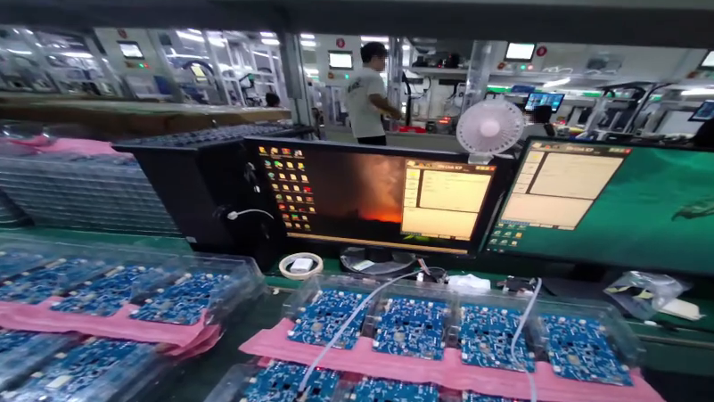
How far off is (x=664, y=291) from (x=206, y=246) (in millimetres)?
1000

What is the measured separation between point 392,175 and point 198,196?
34.9 centimetres

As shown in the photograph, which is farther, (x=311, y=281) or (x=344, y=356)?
(x=311, y=281)

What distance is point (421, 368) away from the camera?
12.94 inches

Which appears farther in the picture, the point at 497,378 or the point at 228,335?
the point at 228,335

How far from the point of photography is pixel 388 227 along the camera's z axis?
59.6cm

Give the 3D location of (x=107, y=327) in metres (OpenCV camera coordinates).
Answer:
(-0.368, 0.252, 0.446)

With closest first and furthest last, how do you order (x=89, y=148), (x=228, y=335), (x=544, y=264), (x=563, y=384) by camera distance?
1. (x=563, y=384)
2. (x=228, y=335)
3. (x=544, y=264)
4. (x=89, y=148)

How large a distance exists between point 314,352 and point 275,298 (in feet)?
0.776

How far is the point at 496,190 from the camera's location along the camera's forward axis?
0.485 meters

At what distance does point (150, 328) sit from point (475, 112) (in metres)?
0.633

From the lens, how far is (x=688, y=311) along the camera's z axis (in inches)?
17.52

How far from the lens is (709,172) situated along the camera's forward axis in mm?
370

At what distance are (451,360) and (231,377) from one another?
11.49 inches

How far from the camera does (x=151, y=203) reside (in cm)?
82.9

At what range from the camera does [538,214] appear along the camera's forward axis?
483 millimetres

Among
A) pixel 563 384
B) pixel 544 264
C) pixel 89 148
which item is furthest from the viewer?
pixel 89 148

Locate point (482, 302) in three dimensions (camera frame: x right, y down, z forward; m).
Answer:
(0.229, 0.243, 0.455)

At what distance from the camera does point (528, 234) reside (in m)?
0.513

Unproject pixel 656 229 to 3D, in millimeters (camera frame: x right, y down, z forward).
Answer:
(548, 60, 435)

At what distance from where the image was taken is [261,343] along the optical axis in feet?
1.293

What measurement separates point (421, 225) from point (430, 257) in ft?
0.640

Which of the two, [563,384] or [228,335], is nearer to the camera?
[563,384]
